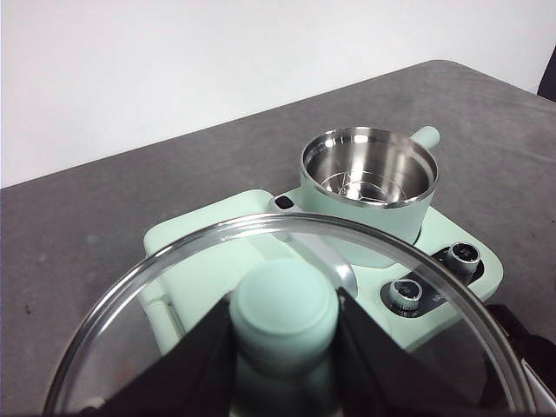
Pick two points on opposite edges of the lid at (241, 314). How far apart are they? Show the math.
Actual span ~ 15.5 cm
Edges: (89, 314), (487, 314)
Span in the image = 487 - 89 = 398 px
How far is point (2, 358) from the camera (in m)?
0.42
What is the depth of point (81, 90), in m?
0.63
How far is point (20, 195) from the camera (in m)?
0.64
